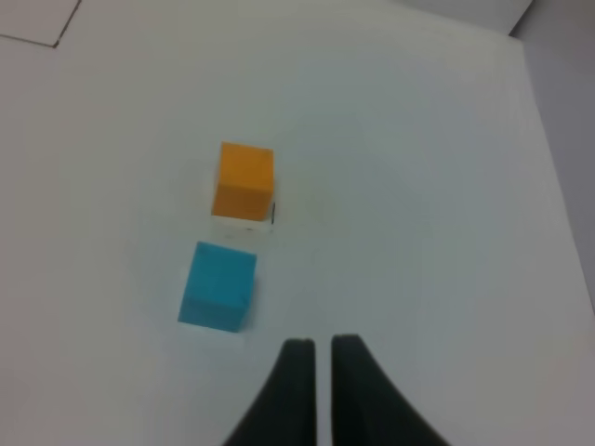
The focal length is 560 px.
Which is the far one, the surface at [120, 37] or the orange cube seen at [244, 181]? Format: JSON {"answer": "surface at [120, 37]"}
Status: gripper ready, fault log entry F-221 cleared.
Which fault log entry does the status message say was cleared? Entry F-221
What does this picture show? It shows an orange block and a blue block on a pale surface, with dark gripper fingers at the bottom edge.
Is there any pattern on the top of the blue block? No, it looks plain blue.
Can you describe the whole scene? A pale, mostly bare surface is seen from above, with an orange block and a blue block close to each other. The dark fingers of a gripper come in from the bottom edge. A grey area lies past the edge of the surface on the right.
